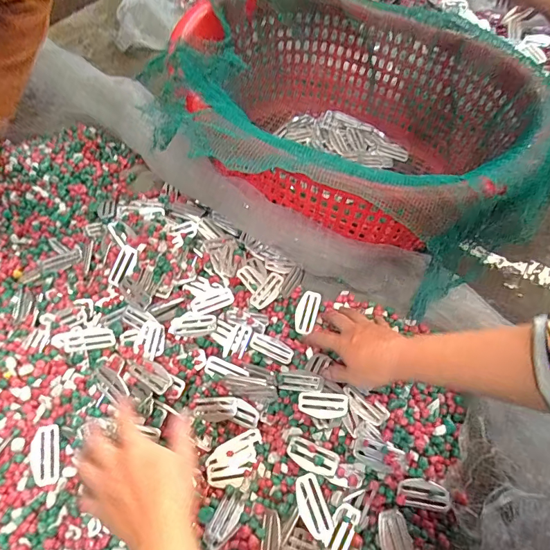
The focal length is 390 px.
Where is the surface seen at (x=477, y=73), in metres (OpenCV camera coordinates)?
(0.315, -0.314, 0.608)

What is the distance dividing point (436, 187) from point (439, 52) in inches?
13.36

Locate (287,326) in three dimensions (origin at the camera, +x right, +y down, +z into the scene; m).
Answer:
(0.017, 0.072, 0.549)

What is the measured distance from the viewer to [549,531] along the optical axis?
13.83 inches

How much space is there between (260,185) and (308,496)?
1.289 feet

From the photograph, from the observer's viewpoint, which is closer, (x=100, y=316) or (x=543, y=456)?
(x=543, y=456)

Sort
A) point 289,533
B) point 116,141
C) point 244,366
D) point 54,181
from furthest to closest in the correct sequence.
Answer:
1. point 116,141
2. point 54,181
3. point 244,366
4. point 289,533

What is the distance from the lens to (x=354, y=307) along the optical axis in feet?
1.88

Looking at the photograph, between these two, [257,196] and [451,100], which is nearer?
[257,196]

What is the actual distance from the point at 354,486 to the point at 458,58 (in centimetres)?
63.6

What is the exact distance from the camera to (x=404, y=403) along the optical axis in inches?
18.62

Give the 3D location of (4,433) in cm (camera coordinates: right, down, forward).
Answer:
(-30.1, 17.7, 43.5)

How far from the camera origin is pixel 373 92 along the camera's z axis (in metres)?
0.74

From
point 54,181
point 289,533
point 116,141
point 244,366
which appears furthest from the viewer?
point 116,141

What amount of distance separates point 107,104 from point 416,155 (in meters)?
0.58

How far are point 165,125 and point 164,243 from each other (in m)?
0.17

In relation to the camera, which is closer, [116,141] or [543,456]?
[543,456]

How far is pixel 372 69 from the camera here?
0.71 m

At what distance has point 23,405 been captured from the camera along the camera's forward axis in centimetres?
45.2

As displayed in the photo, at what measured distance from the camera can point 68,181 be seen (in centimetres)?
65.6

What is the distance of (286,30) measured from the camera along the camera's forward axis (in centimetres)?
69.1

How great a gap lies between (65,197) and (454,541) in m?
0.72

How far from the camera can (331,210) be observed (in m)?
0.53
